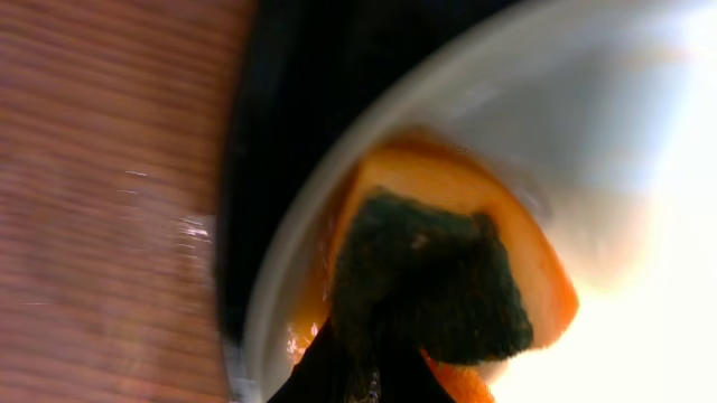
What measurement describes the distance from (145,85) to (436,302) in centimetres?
8.6

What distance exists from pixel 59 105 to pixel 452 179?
0.312 feet

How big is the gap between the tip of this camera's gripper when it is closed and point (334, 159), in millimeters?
46

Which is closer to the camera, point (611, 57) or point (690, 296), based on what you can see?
point (611, 57)

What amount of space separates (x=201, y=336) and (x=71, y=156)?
5.8cm

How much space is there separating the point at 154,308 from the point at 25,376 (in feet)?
0.161

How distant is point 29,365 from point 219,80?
104 millimetres

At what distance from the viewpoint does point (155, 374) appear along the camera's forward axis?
0.109m

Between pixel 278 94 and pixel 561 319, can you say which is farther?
pixel 561 319

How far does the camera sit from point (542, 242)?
0.352ft

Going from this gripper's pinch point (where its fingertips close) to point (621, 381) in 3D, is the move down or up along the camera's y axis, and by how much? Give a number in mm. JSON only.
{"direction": "down", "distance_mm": 29}

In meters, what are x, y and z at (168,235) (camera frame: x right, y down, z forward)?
(-0.051, 0.009, 0.094)

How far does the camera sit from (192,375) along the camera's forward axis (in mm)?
110

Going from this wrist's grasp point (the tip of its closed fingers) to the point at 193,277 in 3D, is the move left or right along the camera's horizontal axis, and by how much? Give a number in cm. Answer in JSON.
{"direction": "left", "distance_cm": 4.5}

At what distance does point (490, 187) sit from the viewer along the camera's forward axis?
0.323ft

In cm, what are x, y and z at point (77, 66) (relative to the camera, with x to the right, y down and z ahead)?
(-6.4, -3.1, 8.1)

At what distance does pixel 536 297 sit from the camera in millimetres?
104

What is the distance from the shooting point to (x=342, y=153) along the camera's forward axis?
0.098m

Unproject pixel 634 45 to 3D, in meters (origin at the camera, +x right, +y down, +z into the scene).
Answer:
(0.070, -0.040, 0.092)

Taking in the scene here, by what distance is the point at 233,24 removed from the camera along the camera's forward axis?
78mm

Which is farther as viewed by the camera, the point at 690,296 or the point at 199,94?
the point at 690,296

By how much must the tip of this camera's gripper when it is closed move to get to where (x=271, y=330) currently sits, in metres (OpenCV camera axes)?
(-0.026, 0.004, 0.012)

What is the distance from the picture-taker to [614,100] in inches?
3.84

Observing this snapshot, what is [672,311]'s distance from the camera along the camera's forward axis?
0.391ft
